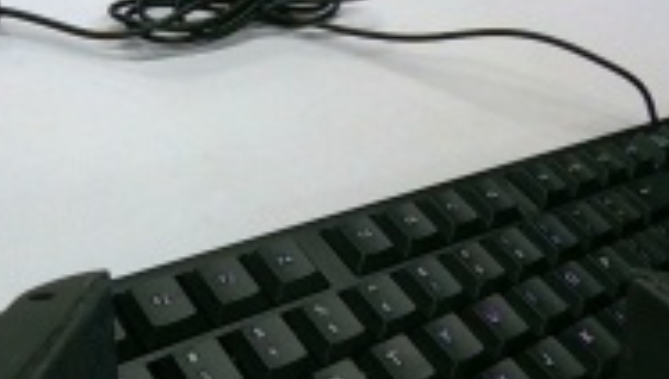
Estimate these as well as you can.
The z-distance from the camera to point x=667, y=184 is 30 centimeters.
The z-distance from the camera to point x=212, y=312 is 19 centimeters.
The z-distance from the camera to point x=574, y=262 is 25 centimeters.
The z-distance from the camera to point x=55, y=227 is 23 centimeters.
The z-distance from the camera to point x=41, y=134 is 26 centimeters.
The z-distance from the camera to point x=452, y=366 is 20 centimeters.
